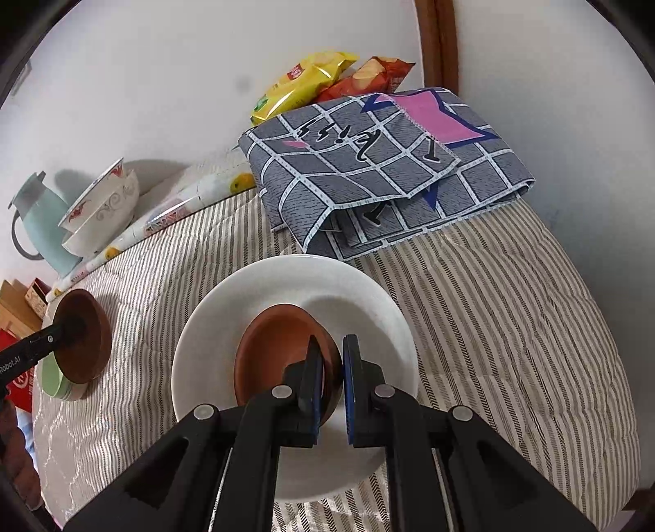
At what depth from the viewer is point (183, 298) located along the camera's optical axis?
0.21 m

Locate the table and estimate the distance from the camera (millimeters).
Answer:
(512,327), 146 millimeters

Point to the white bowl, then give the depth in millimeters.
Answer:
[204,348], 125 millimeters

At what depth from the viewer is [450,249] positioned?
19.2 cm

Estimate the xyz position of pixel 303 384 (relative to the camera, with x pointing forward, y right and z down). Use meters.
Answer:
(0.083, -0.010, 0.037)

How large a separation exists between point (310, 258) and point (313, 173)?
0.09 metres

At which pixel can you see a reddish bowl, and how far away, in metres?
[278, 361], 0.127 metres

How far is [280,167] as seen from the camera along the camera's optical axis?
0.605 ft

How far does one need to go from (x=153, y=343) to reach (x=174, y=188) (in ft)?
0.95

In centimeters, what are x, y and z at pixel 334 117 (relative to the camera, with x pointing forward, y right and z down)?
(22.3, 0.1, -16.8)

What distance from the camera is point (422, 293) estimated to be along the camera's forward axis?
176 millimetres

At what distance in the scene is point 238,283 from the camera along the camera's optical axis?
13.5 cm

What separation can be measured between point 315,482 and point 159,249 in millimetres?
309

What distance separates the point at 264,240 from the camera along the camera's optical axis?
234 mm

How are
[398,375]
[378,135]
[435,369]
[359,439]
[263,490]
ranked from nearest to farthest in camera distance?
[263,490] → [359,439] → [398,375] → [435,369] → [378,135]

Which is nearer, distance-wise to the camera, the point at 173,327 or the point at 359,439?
the point at 359,439

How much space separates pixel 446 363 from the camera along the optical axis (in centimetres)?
14.5

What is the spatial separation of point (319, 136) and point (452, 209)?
5.80 inches

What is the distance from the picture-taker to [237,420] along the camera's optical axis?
6.8 cm

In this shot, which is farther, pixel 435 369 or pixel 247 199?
pixel 247 199
